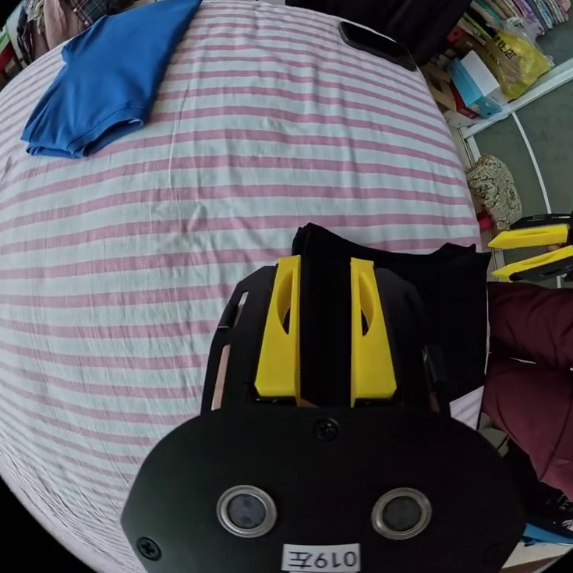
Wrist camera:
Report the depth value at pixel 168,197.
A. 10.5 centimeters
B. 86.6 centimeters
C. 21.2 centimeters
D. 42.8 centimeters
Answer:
C
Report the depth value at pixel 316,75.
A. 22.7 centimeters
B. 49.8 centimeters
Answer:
A
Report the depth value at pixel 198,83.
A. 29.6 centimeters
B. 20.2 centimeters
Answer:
B
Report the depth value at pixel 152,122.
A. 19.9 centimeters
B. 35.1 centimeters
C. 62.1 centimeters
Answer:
A
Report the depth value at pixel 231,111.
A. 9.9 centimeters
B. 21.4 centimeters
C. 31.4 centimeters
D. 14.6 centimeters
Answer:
B
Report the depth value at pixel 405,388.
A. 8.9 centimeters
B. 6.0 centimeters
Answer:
B
